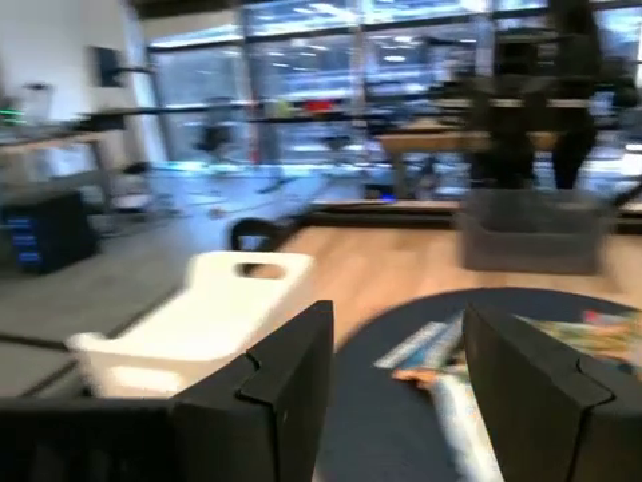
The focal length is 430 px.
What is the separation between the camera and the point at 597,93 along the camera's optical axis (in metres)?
0.492

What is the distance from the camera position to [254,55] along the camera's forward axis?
179.37 inches

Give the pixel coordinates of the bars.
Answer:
(573, 340)

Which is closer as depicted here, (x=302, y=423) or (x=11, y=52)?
(x=302, y=423)

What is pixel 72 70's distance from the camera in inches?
165.97

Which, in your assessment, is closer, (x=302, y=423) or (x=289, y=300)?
(x=302, y=423)

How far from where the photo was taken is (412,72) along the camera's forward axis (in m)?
4.065

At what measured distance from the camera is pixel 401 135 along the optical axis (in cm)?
213.5

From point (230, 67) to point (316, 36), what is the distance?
986 millimetres

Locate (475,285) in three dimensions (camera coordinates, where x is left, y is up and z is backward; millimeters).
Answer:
(-197, -57, -534)

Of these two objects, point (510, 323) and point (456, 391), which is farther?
point (456, 391)

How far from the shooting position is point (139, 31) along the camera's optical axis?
4836 mm

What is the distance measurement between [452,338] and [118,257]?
332.2 cm

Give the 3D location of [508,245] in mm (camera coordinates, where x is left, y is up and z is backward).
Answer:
(-247, -6, -547)

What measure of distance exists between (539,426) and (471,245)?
52.6 centimetres

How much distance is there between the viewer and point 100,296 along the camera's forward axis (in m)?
2.692

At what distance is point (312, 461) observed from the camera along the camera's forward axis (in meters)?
0.085

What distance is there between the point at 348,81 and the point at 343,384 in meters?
4.309
